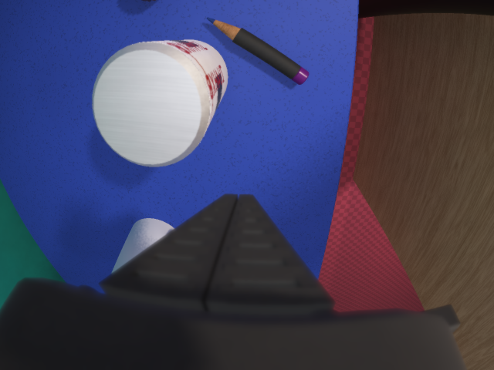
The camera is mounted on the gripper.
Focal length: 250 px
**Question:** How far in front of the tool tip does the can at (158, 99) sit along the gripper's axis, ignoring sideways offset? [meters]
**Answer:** Approx. 0.05 meters

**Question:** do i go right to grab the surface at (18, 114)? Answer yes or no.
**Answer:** No

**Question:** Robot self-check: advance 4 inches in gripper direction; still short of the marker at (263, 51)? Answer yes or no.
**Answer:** Yes

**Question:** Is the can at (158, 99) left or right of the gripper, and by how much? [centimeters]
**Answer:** Left: 5 centimeters

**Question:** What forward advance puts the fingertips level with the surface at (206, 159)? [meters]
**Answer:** Approx. 0.17 meters

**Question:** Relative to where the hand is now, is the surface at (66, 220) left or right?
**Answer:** Left

